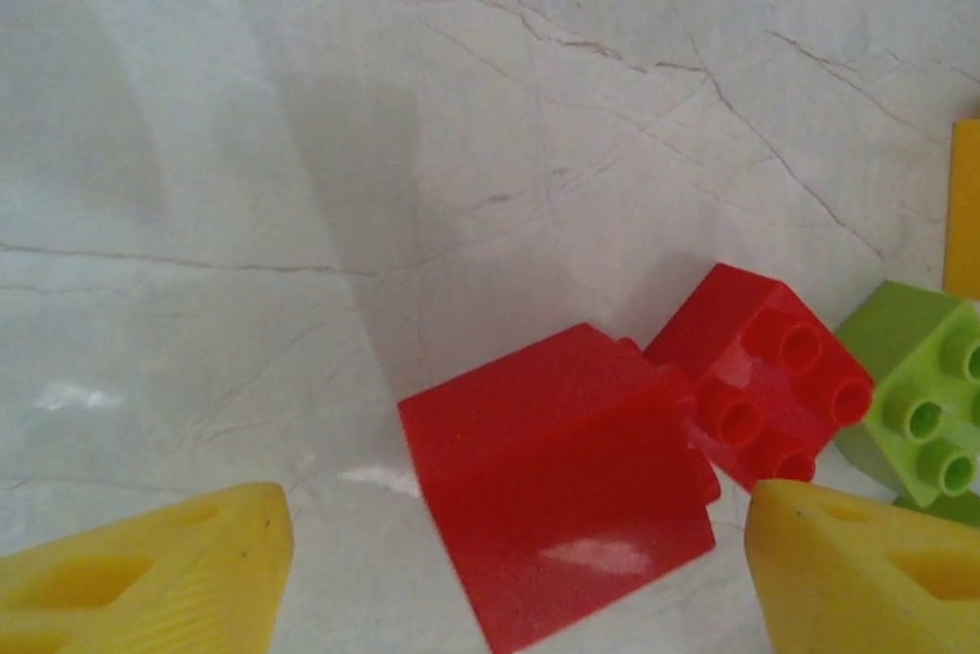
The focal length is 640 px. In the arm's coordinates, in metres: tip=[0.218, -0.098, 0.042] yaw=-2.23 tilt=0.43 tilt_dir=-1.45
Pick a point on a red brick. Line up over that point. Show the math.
Red brick: pixel (555, 485)
Where the gripper would land: (517, 515)
Error right in the image ≈ 0.004 m
Error up in the image ≈ 0.006 m
Image right, in the arm's axes = (cos(yaw), sin(yaw)) = (cos(-2.23), sin(-2.23)) = (-0.612, -0.790)
Image up, in the arm's axes = (-sin(yaw), cos(yaw)) = (0.790, -0.612)
Move = error right × image right + error up × image up = 0.004 × (-0.612, -0.790) + 0.006 × (0.790, -0.612) = (0.002, -0.007) m
Target = tip + move = (0.218, -0.098) + (0.002, -0.007) = (0.220, -0.105) m
Distance to move = √(0.002² + (-0.007)²) = 0.007 m
Lined up before the move (within 0.02 m)? 0.007 < 0.02, so yes
